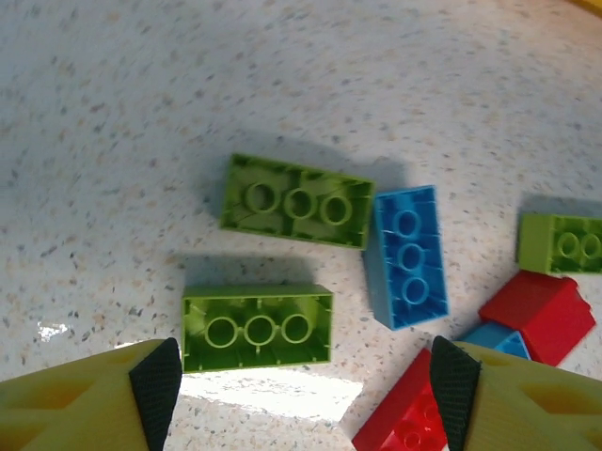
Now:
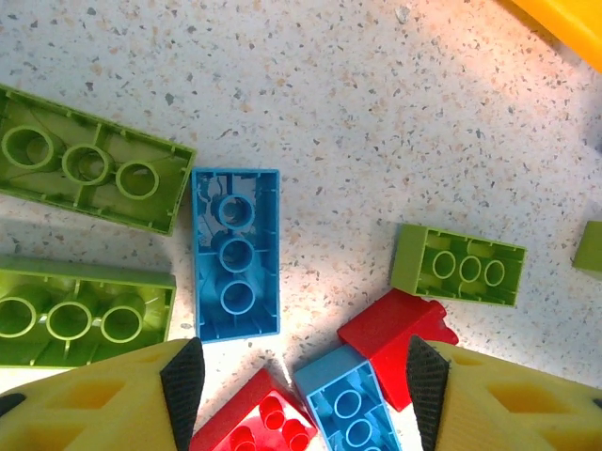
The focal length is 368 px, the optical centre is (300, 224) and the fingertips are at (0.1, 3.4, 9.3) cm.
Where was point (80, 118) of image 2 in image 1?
[293, 170]
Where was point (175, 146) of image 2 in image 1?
[364, 179]
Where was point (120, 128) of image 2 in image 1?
[322, 172]
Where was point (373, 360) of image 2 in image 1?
[525, 330]
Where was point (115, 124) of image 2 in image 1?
[317, 170]
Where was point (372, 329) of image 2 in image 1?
[514, 306]
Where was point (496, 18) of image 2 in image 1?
[581, 22]
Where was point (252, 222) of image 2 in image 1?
[419, 229]
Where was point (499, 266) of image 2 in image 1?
out of view
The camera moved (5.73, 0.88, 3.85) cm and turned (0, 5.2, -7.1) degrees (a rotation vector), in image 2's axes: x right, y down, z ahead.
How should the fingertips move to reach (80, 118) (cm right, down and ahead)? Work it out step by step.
Match in image 1: (293, 170)
Lens distortion: small
Without the rotation = (293, 170) rotated by (0, -5.2, 7.1) degrees = (266, 167)
Shift in x = 266 - 80 = 186 px
Pixels from centre = 266 - 300 = -34 px
Depth = (focal length · move right - pixels from centre · move ahead) / shift = (368 · 5.73 - (-34) · 3.85) / 186 = (2108.64 - (-130.9)) / 186 = 2239.54 / 186 = 12.0 cm
Right of the camera = (x - centre x) · depth / focal length = (80 - 300) · 12.0 / 368 = -7.2 cm
Down from the camera = (y - centre y) · depth / focal length = (118 - 224) · 12.0 / 368 = -3.5 cm
Offset = (right, down, depth) - fingertips = (-7.2, -3.5, 12.0) - (0.1, 3.4, 9.3) = (-7.3, -6.9, 2.7) cm
If I closed now, would that point be between the fingertips? no
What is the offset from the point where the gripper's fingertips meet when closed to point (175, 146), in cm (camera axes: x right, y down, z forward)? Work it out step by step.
Match in image 1: (364, 179)
Lens distortion: small
Without the rotation = (364, 179) rotated by (0, -5.2, 7.1) degrees = (335, 186)
Shift in x = 335 - 175 = 160 px
Pixels from centre = 335 - 300 = 35 px
Depth = (focal length · move right - pixels from centre · move ahead) / shift = (368 · 5.73 - 35 · 3.85) / 160 = (2108.64 - 134.75) / 160 = 1973.89 / 160 = 12.3 cm
Right of the camera = (x - centre x) · depth / focal length = (175 - 300) · 12.3 / 368 = -4.2 cm
Down from the camera = (y - centre y) · depth / focal length = (146 - 224) · 12.3 / 368 = -2.6 cm
Offset = (right, down, depth) - fingertips = (-4.2, -2.6, 12.3) - (0.1, 3.4, 9.3) = (-4.3, -6.0, 3.0) cm
If I closed now, would that point be between the fingertips? no
